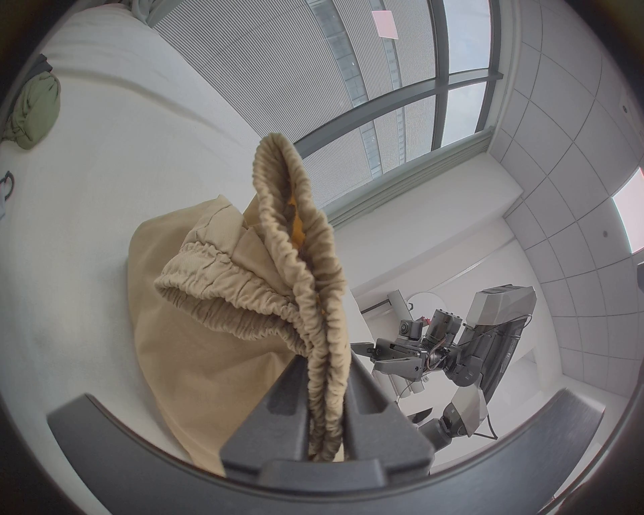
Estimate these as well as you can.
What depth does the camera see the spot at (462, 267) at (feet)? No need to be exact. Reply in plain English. It's 7 feet away.
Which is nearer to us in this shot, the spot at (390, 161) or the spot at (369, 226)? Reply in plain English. Should be the spot at (390, 161).
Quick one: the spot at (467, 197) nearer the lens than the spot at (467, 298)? Yes
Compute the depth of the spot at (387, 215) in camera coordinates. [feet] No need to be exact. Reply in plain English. Depth: 6 feet.
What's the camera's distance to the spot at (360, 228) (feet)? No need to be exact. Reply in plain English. 7 feet.
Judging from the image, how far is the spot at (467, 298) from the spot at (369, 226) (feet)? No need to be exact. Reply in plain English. About 6 feet apart.
